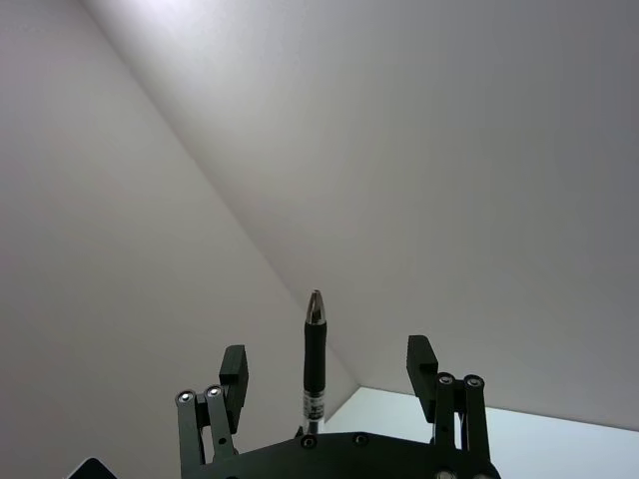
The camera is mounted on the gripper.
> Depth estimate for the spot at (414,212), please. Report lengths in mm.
481mm
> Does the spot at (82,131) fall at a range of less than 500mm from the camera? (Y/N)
N
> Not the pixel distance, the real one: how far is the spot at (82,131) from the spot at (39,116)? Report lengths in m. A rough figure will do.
0.07m
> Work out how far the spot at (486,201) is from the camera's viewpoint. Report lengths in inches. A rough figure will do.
16in
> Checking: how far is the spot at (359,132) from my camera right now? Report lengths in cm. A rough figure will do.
47cm
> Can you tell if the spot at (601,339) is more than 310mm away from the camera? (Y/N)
Y
